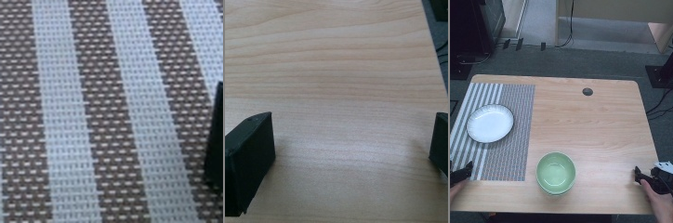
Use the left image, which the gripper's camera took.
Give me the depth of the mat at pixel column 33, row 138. 10.3 centimeters or so.
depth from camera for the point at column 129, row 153 The camera is 10.7 centimeters from the point at column 129, row 153.
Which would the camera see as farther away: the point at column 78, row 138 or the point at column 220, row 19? I'd go with the point at column 220, row 19.
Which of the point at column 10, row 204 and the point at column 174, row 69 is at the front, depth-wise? The point at column 10, row 204 is nearer the lens.
